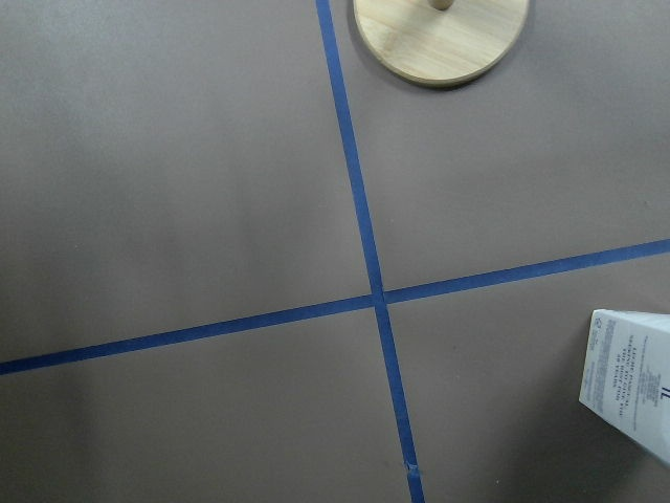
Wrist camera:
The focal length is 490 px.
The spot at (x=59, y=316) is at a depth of 38.4 centimetres.
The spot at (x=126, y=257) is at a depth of 38.0 centimetres.
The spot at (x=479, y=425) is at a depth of 36.4 centimetres.
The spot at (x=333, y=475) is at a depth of 37.2 centimetres.
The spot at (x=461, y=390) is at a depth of 36.5 centimetres.
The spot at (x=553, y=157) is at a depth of 35.6 centimetres.
